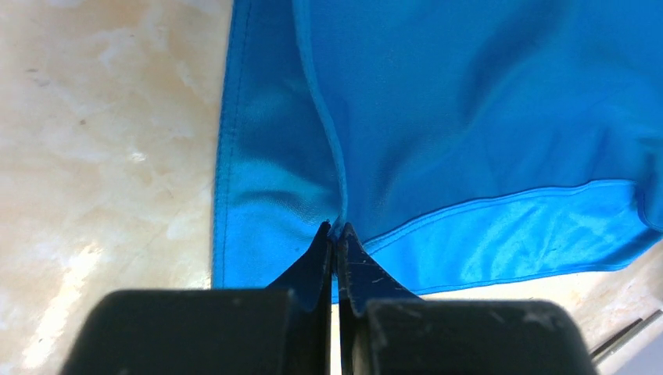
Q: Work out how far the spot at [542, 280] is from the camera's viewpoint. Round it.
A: 33 cm
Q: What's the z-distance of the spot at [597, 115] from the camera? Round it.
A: 23 cm
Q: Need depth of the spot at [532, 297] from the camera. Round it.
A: 35 cm
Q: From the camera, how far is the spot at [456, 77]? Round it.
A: 17 cm
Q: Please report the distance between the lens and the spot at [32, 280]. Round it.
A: 14 cm
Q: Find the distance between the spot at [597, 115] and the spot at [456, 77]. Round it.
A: 13 cm
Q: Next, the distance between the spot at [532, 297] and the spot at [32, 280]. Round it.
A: 40 cm
